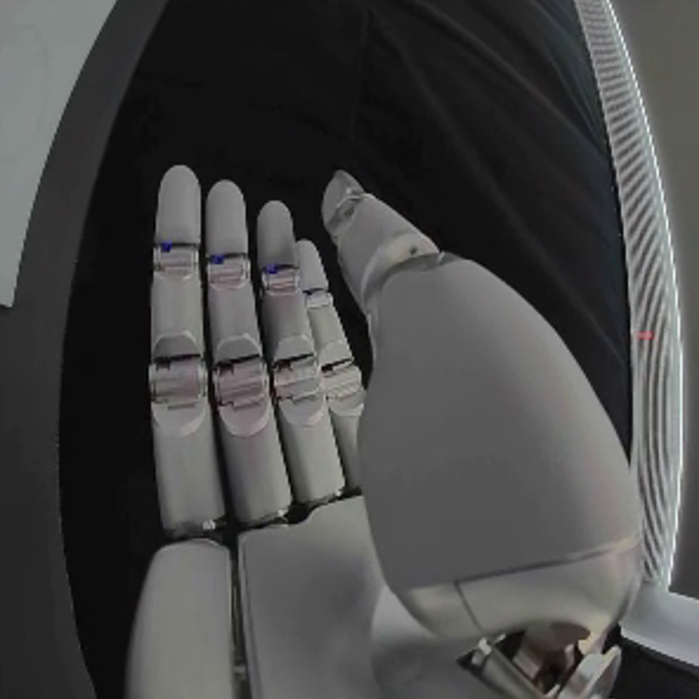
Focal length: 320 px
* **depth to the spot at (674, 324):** 79.1 cm.
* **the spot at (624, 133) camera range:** 97.4 cm.
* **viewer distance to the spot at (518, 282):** 72.4 cm.
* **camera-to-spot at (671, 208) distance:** 82.3 cm.
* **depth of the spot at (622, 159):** 97.9 cm.
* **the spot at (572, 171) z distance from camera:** 86.7 cm.
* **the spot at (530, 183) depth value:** 77.0 cm.
